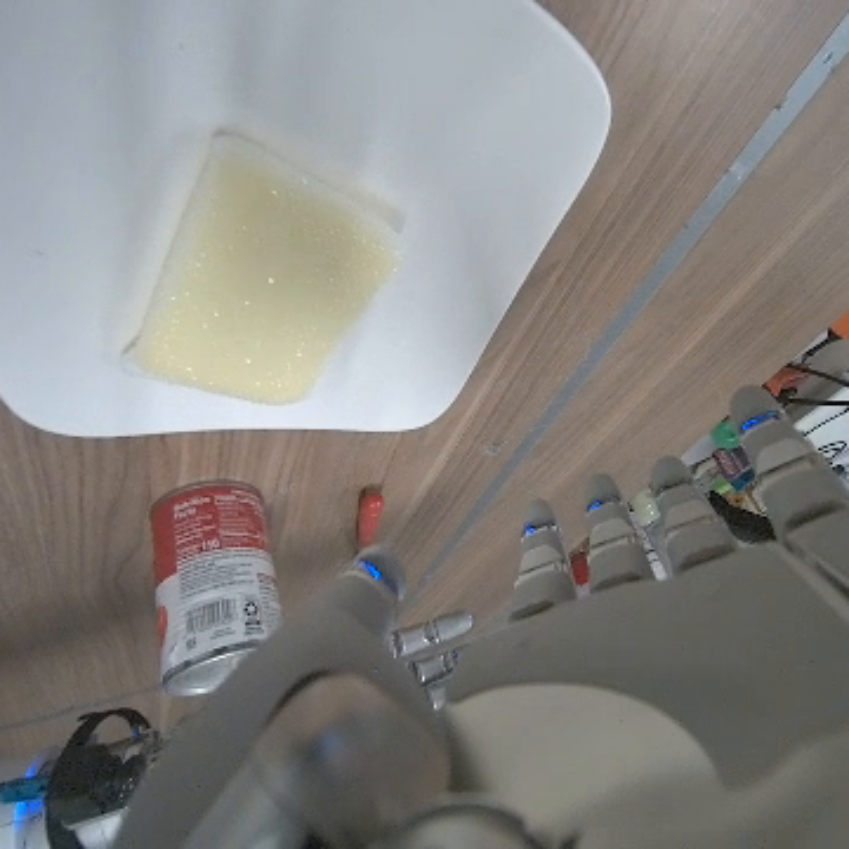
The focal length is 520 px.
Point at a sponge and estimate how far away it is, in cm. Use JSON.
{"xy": [262, 265], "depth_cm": 19.5}
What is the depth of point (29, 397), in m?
0.201
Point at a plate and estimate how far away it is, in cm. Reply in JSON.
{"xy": [48, 142], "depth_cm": 15.0}
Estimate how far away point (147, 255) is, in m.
0.187
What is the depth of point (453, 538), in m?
0.561
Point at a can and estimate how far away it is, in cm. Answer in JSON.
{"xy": [215, 593], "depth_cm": 29.2}
